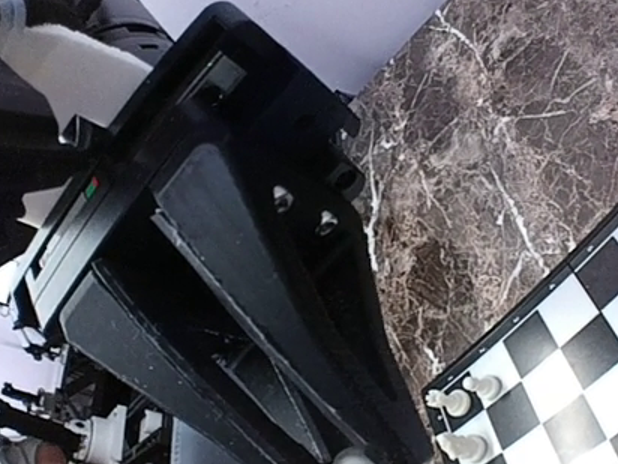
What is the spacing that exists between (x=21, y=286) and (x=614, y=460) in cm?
26.5

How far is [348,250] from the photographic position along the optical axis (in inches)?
5.40

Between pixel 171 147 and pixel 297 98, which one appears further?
pixel 297 98

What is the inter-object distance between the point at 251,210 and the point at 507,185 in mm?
314

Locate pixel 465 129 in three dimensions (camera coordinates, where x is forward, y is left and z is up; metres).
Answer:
(0.432, -0.137, 0.090)

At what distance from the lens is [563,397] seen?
0.816ft

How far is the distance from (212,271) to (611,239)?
0.809 ft

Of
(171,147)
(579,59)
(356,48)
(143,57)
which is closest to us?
(171,147)

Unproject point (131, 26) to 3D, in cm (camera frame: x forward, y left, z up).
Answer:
(16.8, 6.5, 7.4)

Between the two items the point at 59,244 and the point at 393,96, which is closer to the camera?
the point at 59,244

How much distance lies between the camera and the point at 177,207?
0.10 metres

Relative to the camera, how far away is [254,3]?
58.0 centimetres

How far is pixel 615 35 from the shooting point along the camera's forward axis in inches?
12.31

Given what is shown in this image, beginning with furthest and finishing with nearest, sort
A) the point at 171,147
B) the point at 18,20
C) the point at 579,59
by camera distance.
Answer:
the point at 579,59 > the point at 171,147 > the point at 18,20

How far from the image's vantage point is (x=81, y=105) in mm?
110

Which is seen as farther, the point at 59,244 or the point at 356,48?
the point at 356,48

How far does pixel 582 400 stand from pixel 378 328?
0.613ft

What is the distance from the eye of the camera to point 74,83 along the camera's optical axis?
10.5 centimetres

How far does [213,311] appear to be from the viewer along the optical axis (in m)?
0.13

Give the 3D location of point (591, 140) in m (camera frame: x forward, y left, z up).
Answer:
(0.310, -0.191, 0.064)

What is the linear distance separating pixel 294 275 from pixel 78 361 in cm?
338.4

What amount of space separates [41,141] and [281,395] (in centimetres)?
8.4

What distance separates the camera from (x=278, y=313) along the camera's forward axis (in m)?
0.10
